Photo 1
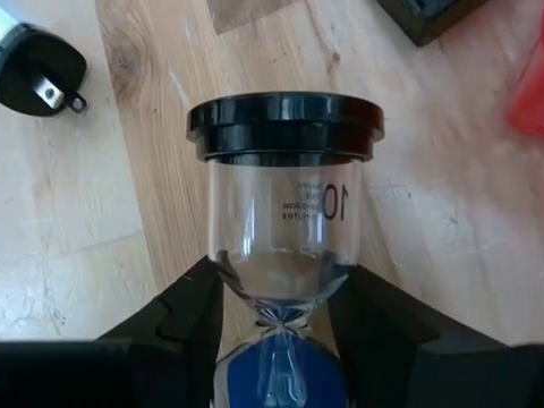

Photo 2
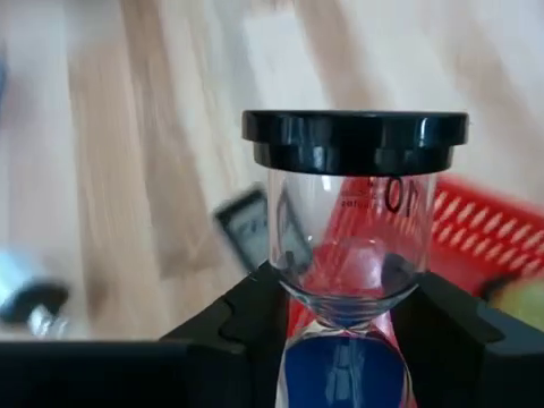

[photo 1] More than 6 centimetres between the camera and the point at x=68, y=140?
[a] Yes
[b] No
a
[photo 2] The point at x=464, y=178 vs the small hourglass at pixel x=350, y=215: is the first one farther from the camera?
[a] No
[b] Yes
b
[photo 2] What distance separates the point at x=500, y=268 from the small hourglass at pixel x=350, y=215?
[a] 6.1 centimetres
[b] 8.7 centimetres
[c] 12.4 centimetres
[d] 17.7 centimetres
d
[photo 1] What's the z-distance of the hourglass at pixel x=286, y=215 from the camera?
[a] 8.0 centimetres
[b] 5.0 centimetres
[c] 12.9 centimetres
a
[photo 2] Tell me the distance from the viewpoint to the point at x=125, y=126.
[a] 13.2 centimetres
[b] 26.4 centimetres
b
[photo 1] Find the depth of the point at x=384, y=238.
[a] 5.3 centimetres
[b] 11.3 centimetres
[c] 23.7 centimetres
b
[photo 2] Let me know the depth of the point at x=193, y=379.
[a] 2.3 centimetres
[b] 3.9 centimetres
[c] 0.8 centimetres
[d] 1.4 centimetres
b
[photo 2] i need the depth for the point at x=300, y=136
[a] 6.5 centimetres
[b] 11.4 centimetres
a
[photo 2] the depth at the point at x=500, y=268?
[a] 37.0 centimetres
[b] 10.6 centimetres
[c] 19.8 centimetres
c
